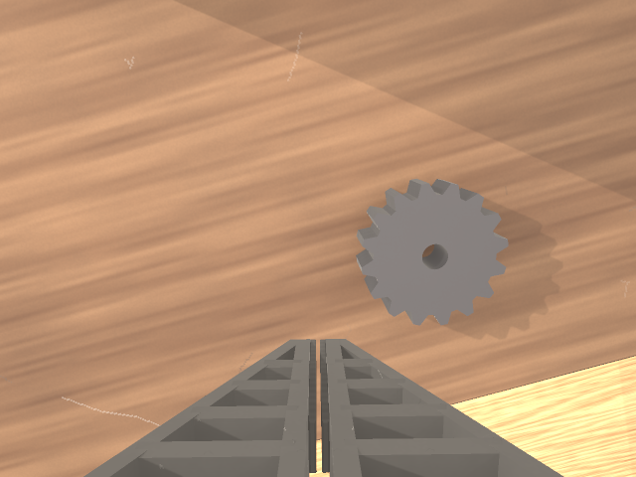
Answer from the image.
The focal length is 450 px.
> distance from camera to the gear at (445, 264)?
15.2 cm from the camera.
> What's the spatial distance between pixel (37, 265) and pixel (292, 216)?
It's about 9.3 cm.
> Which is closest to the camera between pixel (500, 358) and pixel (630, 395)?
pixel (500, 358)
> I need to know: is pixel (308, 47) over 7.5 cm from the camera? (Y/N)
Y
> Distance, pixel (500, 358) to the gear at (445, 264)?
Just about 5.5 cm.
> Depth of pixel (185, 291) from the viewer?
16.7 cm from the camera.
> Depth to pixel (292, 216), please.
About 16.2 cm.
> depth of pixel (37, 265)
Around 16.2 cm.
